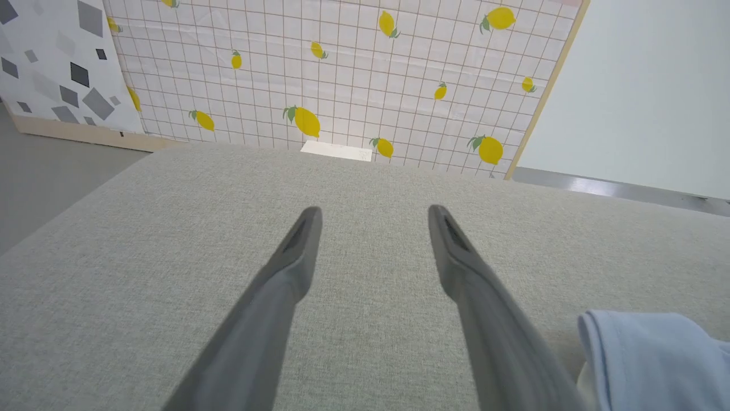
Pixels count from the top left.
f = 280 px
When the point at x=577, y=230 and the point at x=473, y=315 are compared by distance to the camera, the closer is the point at x=473, y=315.
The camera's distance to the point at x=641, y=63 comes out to 86.1 centimetres.
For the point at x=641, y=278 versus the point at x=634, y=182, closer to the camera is the point at x=641, y=278.
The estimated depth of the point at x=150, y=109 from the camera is 91.7 centimetres.
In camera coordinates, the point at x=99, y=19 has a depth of 75.1 centimetres.
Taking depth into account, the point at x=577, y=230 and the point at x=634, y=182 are 117.8 centimetres apart.
